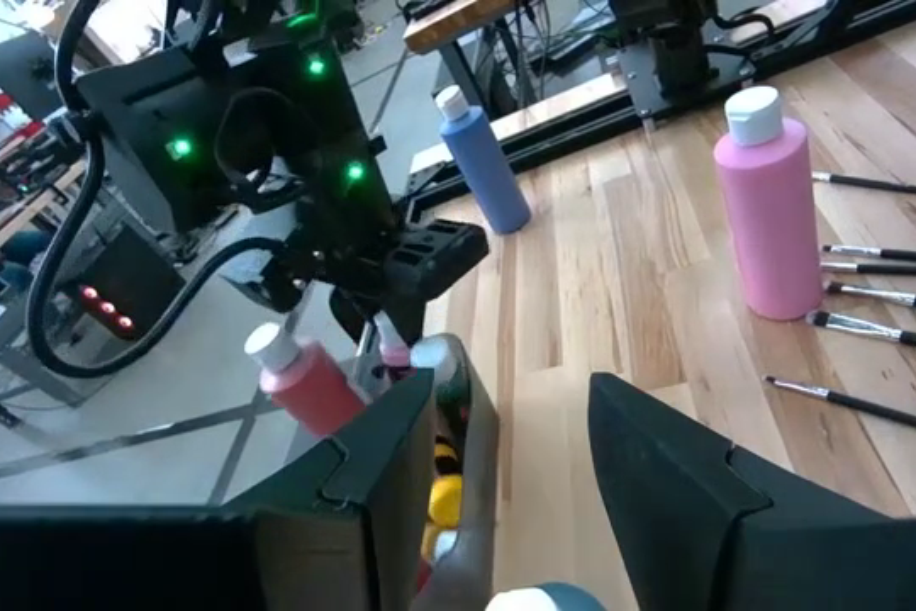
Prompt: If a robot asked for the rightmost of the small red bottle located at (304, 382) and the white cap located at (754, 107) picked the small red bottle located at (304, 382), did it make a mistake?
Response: yes

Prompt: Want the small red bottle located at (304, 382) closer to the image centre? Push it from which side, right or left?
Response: left

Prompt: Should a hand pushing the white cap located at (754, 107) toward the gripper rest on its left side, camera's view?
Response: no

